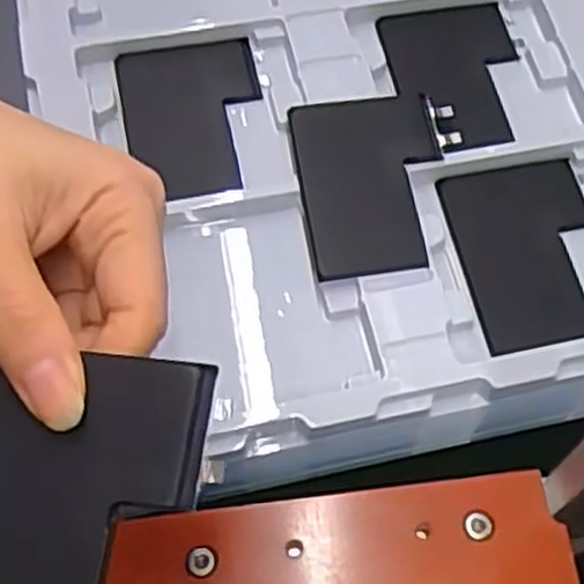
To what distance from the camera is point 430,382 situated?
344 mm

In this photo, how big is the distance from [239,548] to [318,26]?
26.8cm

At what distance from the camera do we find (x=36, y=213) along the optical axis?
241mm

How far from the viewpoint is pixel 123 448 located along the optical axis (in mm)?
217

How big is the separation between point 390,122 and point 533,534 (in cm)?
21.2

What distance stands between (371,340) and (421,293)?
0.030 metres

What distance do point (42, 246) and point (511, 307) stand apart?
25.9cm

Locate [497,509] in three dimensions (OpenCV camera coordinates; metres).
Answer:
(0.064, 0.067, 0.267)

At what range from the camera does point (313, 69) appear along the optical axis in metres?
0.420

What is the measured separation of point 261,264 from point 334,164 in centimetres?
5.9

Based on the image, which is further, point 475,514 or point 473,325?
point 473,325

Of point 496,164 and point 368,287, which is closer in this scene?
point 368,287

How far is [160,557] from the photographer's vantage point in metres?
0.264

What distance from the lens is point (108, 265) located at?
0.792ft

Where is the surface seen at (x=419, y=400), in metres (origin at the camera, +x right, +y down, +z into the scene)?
(0.051, 0.043, 0.344)

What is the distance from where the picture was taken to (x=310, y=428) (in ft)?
1.101

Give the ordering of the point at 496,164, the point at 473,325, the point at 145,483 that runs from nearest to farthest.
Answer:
the point at 145,483 → the point at 473,325 → the point at 496,164

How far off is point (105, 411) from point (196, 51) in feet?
0.848

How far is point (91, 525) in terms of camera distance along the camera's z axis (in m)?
0.215

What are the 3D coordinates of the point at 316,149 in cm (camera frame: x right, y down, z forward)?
(1.2, -6.5, 40.7)

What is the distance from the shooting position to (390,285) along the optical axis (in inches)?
14.33

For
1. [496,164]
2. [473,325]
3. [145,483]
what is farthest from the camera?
[496,164]

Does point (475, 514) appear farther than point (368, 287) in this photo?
No
